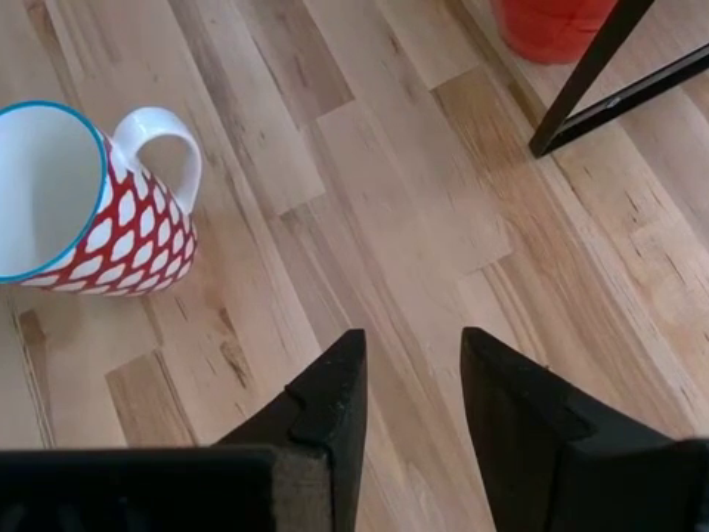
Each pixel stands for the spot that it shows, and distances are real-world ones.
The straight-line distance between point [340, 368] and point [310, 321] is 8.3 inches.
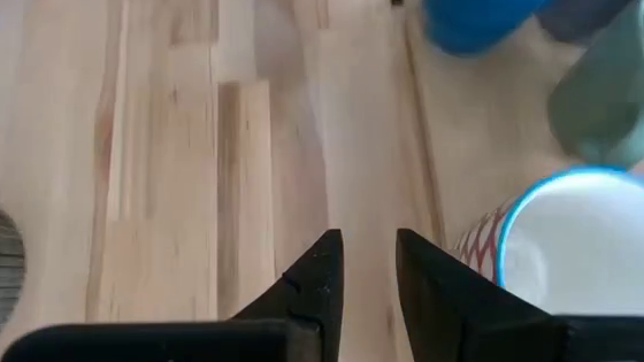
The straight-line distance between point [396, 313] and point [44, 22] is 15.7 inches.
